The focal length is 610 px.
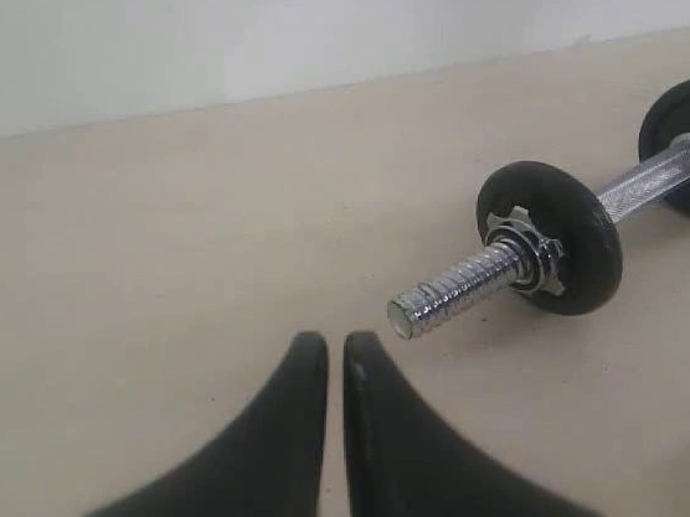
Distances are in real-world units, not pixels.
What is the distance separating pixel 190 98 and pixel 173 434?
414 mm

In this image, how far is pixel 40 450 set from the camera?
31.5 cm

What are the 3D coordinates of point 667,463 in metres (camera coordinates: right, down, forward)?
(0.138, 0.088, 0.270)

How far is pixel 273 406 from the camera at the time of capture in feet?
0.308

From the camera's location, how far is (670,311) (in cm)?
33.7

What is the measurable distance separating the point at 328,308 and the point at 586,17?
0.470m

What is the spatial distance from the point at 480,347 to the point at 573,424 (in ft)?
0.200

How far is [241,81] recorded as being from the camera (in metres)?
0.627

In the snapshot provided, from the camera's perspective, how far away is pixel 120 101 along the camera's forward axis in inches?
24.27

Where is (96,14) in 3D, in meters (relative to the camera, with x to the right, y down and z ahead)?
(-0.230, -0.227, 0.561)

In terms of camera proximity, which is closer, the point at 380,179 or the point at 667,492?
the point at 667,492

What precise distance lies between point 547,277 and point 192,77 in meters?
0.447

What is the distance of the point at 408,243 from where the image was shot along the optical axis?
1.350 feet

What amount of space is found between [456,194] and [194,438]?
0.253 metres

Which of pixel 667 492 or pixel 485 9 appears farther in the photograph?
pixel 485 9

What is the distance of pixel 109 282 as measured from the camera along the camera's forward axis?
0.417m

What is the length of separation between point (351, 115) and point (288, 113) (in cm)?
6.6

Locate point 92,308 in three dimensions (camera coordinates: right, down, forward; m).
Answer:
(-0.163, 0.032, 0.397)

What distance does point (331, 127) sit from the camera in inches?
22.32

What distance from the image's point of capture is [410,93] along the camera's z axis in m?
0.604

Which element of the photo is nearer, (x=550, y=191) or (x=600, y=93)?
(x=550, y=191)
